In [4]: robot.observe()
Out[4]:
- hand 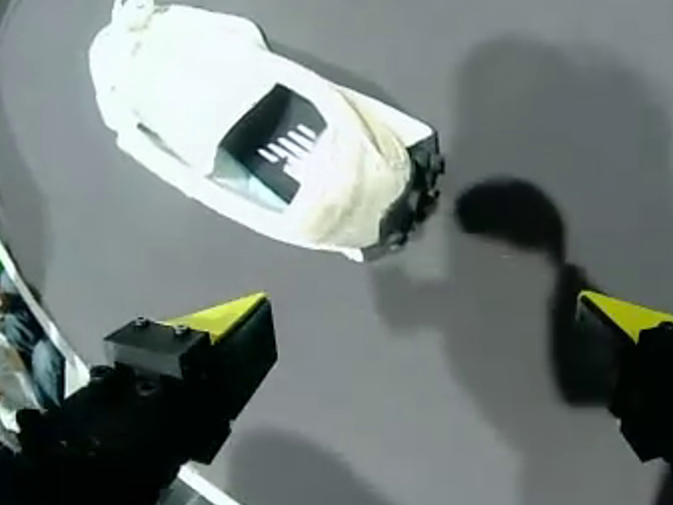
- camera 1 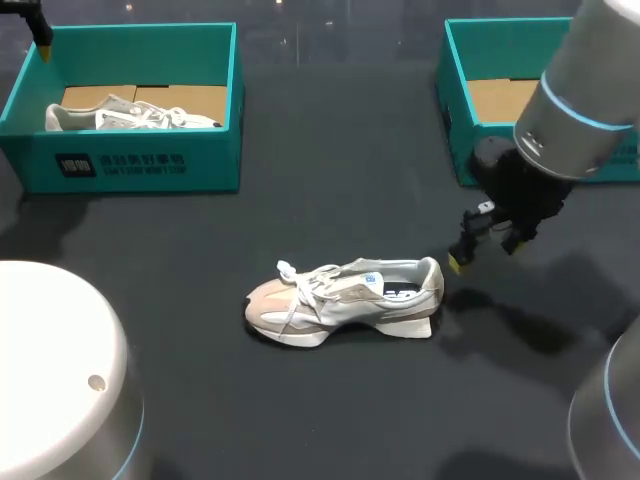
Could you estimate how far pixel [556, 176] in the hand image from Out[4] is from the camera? 223 mm
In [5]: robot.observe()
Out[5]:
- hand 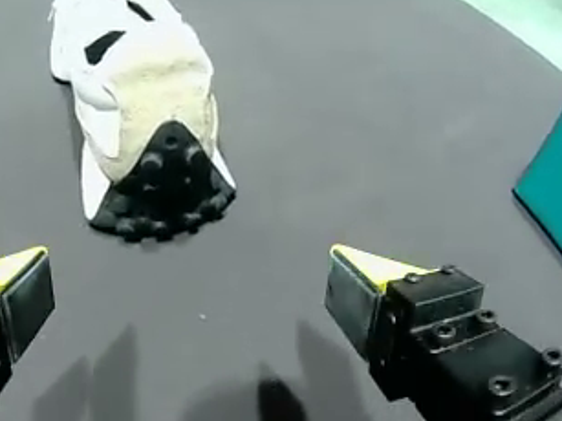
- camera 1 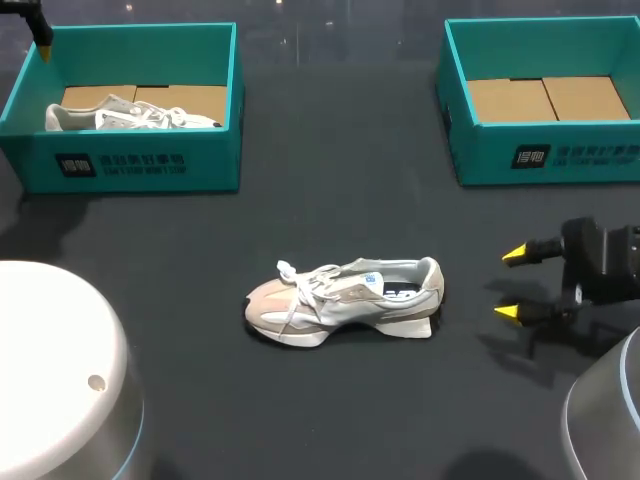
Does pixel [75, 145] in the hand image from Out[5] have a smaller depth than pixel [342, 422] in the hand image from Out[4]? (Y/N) Y
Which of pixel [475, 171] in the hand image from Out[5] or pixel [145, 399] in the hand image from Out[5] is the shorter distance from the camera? Pixel [145, 399] in the hand image from Out[5]
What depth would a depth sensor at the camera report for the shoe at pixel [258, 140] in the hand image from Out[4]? 236 mm
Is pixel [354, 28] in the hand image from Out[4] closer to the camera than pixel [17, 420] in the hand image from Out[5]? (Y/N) N
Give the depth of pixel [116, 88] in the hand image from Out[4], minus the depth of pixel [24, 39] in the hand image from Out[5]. -100 mm
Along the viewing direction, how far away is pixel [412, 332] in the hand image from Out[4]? 273 mm
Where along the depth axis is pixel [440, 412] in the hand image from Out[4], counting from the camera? 276 mm
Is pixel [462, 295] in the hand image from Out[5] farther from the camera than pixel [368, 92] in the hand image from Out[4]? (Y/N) N
